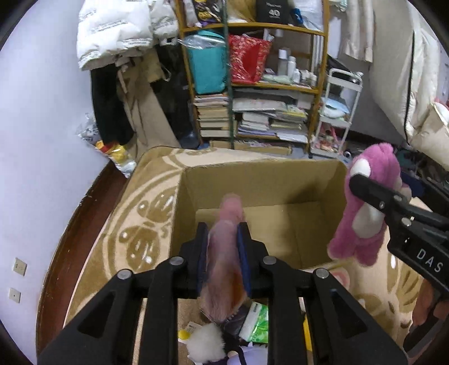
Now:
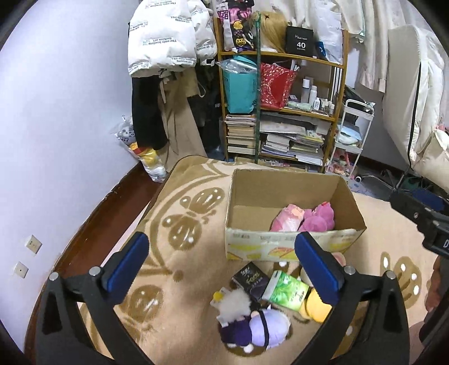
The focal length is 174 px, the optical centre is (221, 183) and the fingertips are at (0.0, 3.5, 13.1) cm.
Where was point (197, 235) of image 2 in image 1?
[155, 252]
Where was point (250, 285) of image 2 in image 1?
[223, 320]
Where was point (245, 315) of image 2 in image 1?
[219, 358]
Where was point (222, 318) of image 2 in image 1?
[193, 358]
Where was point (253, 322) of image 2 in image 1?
[230, 362]
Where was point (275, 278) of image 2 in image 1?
[254, 313]
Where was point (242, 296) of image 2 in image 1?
[214, 337]
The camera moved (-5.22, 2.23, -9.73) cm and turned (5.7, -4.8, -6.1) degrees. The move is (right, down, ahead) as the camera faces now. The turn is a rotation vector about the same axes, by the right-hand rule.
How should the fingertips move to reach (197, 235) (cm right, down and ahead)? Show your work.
Same point in image 1: (155, 252)
Lens distortion: too large to triangulate
Depth by eye ≈ 35.8 cm
Right of the camera ≈ -5.3 cm
Down from the camera ≈ 11.1 cm
From the fingertips = (right, down, depth) - fingertips = (-5.3, 11.1, 35.8) - (0.0, 3.5, 13.1) = (-5.3, 7.6, 22.7) cm
Would the fingertips close on that exact spot? no
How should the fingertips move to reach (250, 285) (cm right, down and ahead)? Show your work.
Same point in image 1: (223, 320)
Lens distortion: too large to triangulate
Depth by eye ≈ 25.3 cm
Right of the camera ≈ 4.7 cm
Down from the camera ≈ 17.1 cm
From the fingertips = (right, down, depth) - fingertips = (4.7, 17.1, 25.3) - (0.0, 3.5, 13.1) = (4.7, 13.6, 12.2) cm
Would the fingertips close on that exact spot? no
